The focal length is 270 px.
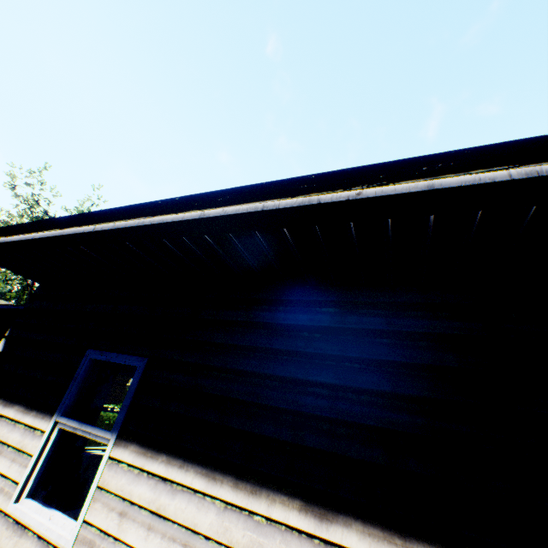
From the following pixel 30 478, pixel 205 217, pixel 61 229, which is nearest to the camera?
pixel 205 217

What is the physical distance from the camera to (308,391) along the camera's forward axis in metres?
2.25

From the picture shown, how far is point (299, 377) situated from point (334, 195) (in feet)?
5.06

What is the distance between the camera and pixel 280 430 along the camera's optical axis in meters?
2.18

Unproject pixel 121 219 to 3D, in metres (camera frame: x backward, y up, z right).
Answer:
(-2.27, 0.45, -1.27)

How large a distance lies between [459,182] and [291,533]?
236 centimetres

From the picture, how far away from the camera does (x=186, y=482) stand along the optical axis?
2.24m

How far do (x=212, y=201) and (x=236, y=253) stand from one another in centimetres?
72

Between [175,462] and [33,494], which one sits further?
[33,494]

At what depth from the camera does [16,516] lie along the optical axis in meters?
2.65

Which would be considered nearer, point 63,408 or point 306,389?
point 306,389

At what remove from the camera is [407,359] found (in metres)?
2.11

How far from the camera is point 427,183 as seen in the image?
1364mm

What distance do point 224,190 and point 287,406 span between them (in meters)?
1.75

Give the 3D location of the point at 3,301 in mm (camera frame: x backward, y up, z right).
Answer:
(-18578, -1887, -18317)

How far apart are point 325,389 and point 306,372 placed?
0.68 ft

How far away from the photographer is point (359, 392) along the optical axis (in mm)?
2109

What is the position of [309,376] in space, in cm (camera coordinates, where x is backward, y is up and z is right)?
(-231, -86, 30)

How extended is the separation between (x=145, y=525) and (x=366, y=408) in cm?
199

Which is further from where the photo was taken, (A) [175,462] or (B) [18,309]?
(B) [18,309]

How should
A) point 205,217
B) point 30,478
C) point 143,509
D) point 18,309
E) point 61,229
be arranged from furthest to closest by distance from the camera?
point 18,309 > point 30,478 > point 61,229 > point 143,509 > point 205,217

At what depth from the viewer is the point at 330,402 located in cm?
215

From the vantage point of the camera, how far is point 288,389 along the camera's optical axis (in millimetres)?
2318
